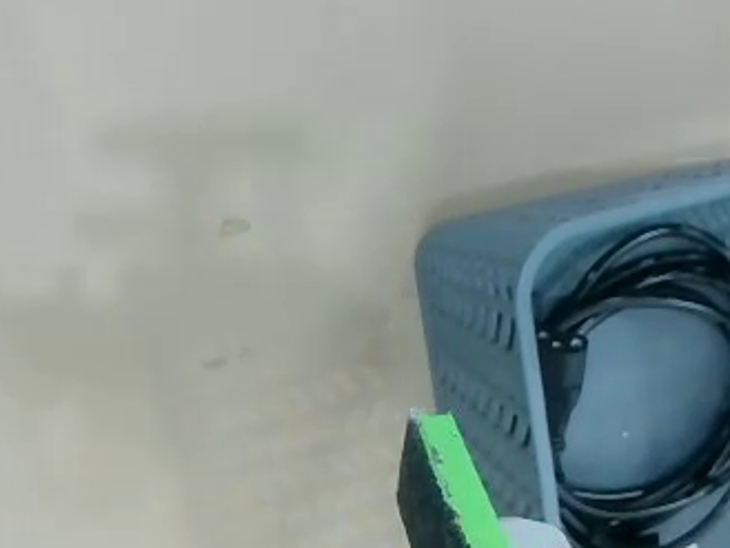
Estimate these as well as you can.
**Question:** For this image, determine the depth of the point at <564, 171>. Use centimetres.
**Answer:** roughly 33 cm

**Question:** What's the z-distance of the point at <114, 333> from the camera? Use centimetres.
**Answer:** roughly 31 cm

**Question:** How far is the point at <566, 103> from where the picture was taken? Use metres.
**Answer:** roughly 0.33 m

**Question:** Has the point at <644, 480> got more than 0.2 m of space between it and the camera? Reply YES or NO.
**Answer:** YES

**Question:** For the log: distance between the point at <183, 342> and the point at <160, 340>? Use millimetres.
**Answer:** roughly 9 mm

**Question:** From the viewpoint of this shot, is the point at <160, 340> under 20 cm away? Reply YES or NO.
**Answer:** NO

